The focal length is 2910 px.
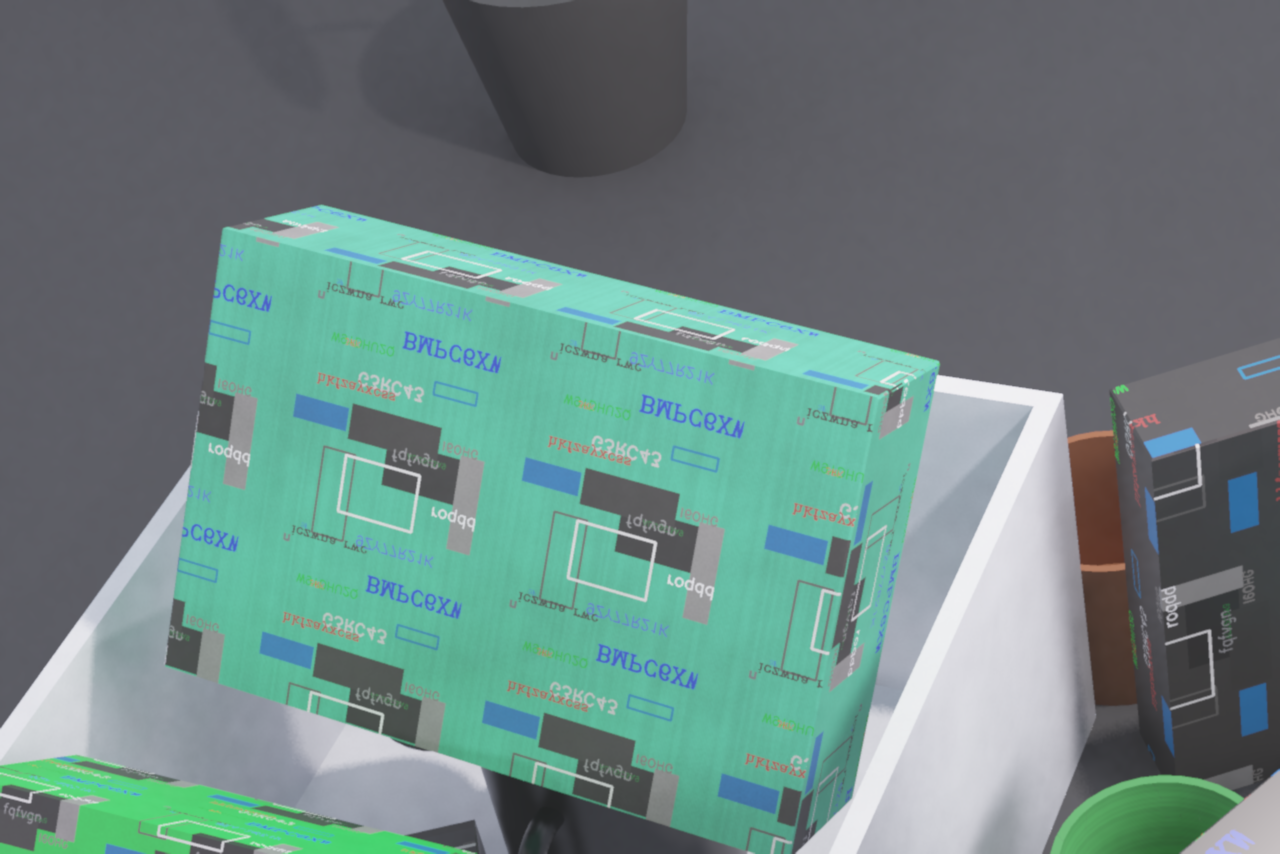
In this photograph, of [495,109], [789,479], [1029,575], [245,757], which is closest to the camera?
[789,479]

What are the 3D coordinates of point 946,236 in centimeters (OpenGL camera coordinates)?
(14.3, 8.9, -135.8)

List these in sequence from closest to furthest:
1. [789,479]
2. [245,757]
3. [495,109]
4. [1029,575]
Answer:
1. [789,479]
2. [1029,575]
3. [245,757]
4. [495,109]

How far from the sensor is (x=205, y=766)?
1095 mm

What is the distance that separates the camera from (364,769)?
1.171m

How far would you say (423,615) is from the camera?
37.01 inches

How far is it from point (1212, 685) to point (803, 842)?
0.671 ft

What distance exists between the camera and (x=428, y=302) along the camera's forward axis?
91.9 centimetres

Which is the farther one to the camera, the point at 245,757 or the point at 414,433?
the point at 245,757

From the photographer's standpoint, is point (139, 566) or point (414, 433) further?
point (139, 566)

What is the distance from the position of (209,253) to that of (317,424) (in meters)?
0.525

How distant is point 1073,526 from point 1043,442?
2.51 inches

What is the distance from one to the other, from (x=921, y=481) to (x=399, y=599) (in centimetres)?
22.1

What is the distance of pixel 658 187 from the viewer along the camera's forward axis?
56.07 inches

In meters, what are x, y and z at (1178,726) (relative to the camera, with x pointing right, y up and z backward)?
(0.196, -0.109, -1.059)

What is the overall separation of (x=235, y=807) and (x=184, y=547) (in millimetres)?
97

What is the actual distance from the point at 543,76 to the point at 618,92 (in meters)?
0.038

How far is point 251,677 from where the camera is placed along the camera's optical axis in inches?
38.13

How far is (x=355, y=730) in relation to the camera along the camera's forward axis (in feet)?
3.896

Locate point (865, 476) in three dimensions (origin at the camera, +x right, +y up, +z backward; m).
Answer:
(0.068, -0.015, -0.878)

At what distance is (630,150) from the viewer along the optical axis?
143.1 cm

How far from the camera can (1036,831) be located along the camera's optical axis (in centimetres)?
107.3
